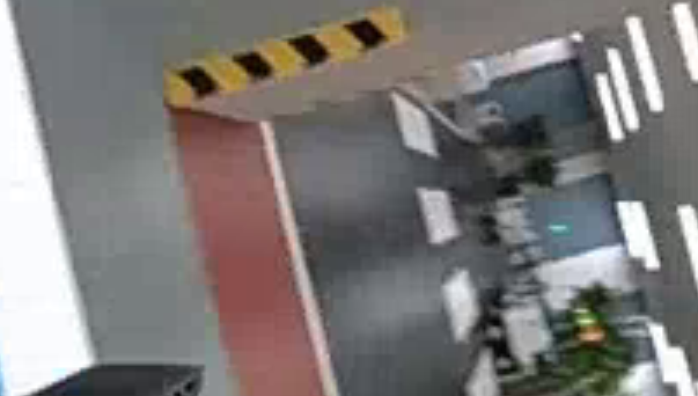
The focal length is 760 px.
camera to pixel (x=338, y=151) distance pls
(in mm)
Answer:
4643 mm or so.
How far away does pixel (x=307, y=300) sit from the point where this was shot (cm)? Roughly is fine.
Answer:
343 cm.
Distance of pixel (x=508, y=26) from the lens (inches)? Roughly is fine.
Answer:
Depth: 100 in.
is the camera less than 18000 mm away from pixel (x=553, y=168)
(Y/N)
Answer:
Y
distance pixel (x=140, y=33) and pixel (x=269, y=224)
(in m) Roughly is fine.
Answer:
Close to 1.10 m.
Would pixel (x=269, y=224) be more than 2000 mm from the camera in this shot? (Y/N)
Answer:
Y
